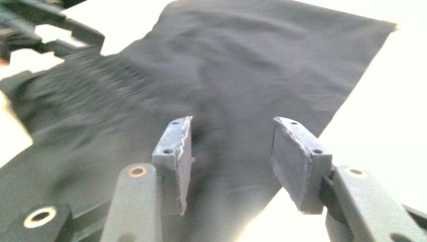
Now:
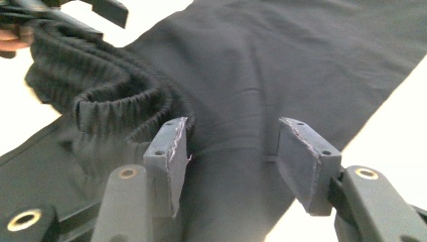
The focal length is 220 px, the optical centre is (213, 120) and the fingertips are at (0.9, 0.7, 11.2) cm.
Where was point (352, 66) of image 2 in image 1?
[299, 89]
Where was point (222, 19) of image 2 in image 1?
[178, 48]
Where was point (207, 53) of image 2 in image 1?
[166, 84]
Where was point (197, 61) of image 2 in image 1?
[158, 89]
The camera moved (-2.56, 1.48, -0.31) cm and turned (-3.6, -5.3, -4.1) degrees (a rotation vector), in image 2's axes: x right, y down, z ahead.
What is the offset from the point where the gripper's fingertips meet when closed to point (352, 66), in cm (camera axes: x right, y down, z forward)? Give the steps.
In image 1: (299, 89)
Lens distortion: small
With the camera's turn undone = (299, 89) rotated by (3.6, 5.3, 4.1) degrees = (327, 80)
Shift in x = 327 − 352 = -25 px
Pixels from centre = 327 − 213 = 114 px
Depth = (focal length × move right − pixels from centre × move ahead) ÷ shift = (220 × (-2.56) − 114 × (-0.31)) ÷ (-25) = (-563.2 − (-35.34)) ÷ (-25) = -527.86 ÷ (-25) = 21.1 cm
Right of the camera ≈ 13.5 cm
Down from the camera ≈ -5.2 cm
From the fingertips = (right, down, depth) − fingertips = (13.5, -5.2, 21.1) − (0.9, 0.7, 11.2) = (12.6, -5.9, 9.9) cm
Would the fingertips close on that exact spot? no
